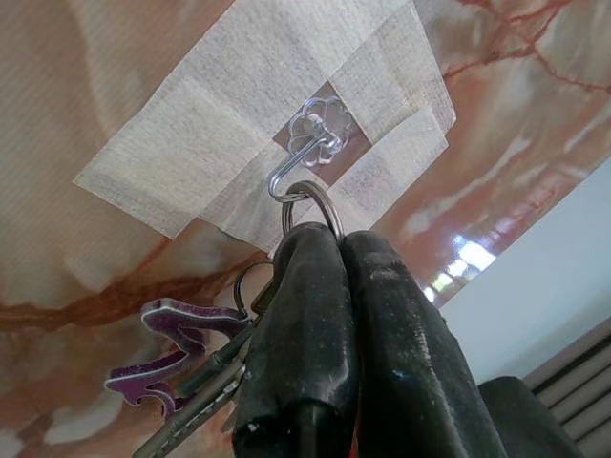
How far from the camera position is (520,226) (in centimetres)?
28.7

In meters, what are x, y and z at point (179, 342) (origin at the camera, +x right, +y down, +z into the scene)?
(-0.045, 0.043, 0.138)

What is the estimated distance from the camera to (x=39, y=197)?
97 mm

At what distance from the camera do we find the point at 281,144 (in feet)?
0.400

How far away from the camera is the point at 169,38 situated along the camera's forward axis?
90mm

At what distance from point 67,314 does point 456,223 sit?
20.1 centimetres

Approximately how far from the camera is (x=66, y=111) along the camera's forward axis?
8.9cm

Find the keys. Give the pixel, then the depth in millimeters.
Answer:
(222, 356), 124 millimeters

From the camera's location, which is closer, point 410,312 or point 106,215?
point 410,312

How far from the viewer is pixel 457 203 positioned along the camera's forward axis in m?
0.214

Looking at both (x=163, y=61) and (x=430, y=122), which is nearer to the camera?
(x=163, y=61)

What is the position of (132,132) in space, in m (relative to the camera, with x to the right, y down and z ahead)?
(-0.045, -0.024, 0.098)

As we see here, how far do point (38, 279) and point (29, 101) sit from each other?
5.2 centimetres

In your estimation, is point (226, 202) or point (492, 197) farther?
point (492, 197)

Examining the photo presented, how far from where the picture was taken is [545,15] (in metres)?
0.154

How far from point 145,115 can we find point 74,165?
0.022 meters

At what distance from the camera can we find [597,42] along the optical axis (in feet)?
0.615

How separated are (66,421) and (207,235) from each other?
0.102 meters

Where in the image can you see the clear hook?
(308, 145)
